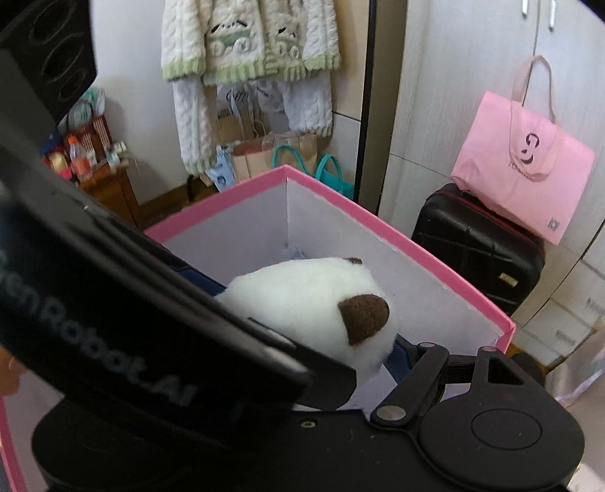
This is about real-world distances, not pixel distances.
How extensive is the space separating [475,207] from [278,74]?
0.683 meters

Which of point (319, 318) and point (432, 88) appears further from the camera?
point (432, 88)

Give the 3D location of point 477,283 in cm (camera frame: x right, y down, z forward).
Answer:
(41.8, 4.0, 60.3)

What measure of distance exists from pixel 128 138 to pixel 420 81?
1.234 metres

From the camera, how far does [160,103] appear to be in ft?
3.404

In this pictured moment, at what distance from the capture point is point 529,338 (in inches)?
31.50

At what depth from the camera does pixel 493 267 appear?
552mm

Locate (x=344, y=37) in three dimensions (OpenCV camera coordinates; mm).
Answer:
(129, -798, 729)

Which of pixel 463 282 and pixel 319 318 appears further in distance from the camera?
pixel 463 282

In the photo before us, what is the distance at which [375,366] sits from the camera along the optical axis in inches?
4.28

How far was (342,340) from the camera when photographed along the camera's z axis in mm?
91

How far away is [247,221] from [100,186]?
925mm

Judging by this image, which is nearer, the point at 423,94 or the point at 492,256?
the point at 492,256

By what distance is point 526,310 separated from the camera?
75.5 centimetres

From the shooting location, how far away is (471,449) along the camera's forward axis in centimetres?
3.9

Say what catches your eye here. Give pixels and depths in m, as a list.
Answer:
- pink box [397,235]: 0.169 m
- cream knitted cardigan [249,56]: 0.610 m
- plush toy [313,302]: 0.093 m

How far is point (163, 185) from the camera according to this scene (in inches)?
52.06

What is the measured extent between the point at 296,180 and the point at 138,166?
132.5cm
